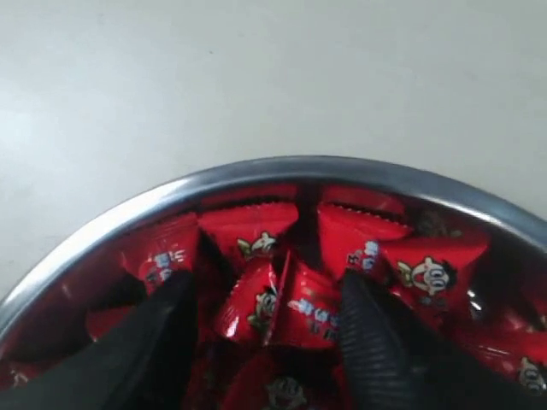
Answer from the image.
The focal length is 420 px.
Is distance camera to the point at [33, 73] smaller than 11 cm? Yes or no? no
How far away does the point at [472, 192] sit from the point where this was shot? ~11.5 cm
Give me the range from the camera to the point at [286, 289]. ~13.0 cm
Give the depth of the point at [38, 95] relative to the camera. ~18.0 cm
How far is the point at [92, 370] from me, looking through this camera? ~6.9 cm
